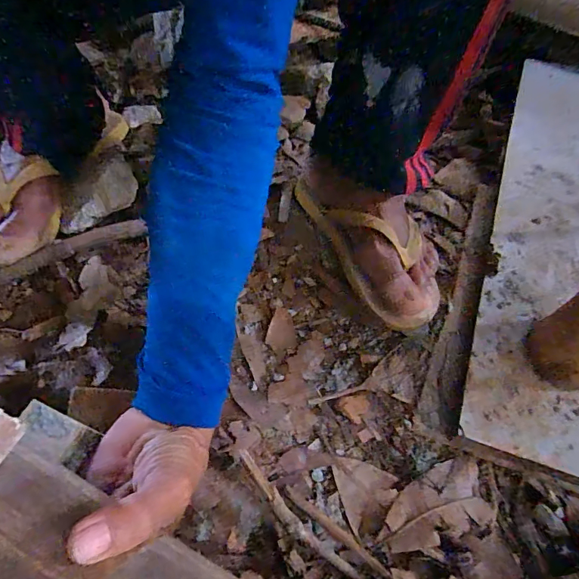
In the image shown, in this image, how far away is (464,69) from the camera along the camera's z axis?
32.8cm

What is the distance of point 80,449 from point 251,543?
0.474ft

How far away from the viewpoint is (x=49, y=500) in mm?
211

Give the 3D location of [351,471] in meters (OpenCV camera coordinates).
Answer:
(0.053, 0.154, 0.341)

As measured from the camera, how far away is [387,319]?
1.274 feet

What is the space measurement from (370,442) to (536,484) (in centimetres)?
14.4

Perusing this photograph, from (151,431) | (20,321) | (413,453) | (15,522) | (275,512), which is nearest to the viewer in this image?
(15,522)

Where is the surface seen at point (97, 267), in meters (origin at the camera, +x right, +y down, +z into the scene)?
(-0.191, -0.020, 0.430)

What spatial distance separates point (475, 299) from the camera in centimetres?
43.0

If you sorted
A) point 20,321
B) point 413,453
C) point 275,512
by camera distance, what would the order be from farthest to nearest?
1. point 20,321
2. point 413,453
3. point 275,512

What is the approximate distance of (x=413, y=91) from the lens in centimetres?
36.5

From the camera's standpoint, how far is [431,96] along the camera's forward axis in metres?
0.353

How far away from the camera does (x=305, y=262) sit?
480 mm

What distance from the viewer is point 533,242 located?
0.467 metres

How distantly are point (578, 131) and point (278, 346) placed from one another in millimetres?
506

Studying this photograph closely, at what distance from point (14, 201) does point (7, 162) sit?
47mm

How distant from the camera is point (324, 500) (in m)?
0.331

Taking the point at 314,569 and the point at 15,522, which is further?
the point at 314,569

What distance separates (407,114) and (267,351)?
0.802ft

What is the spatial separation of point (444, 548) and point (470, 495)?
0.167ft

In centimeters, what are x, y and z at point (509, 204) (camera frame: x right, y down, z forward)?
(26.4, -9.9, 51.2)

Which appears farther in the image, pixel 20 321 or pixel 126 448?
pixel 20 321

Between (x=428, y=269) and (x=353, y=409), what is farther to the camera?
(x=428, y=269)
